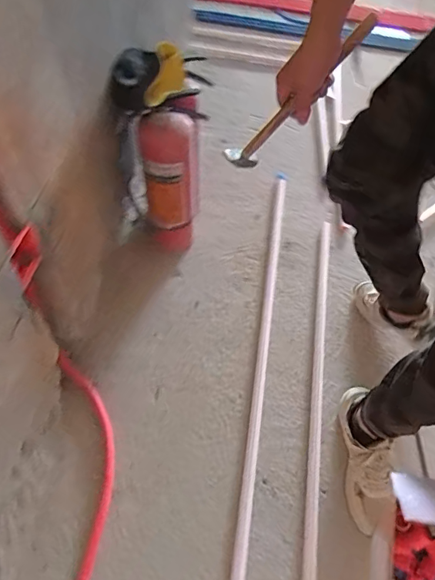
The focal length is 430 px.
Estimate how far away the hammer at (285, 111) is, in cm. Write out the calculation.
Opposite edges: (230, 162), (378, 22)
Actual span across the view ≈ 32.1 cm
Span in the image = √((378 - 230)² + (162 - 22)²) = 204 px
Depth = focal length × actual span / span in the image = 430 × 32.1 / 204 = 67.7 cm
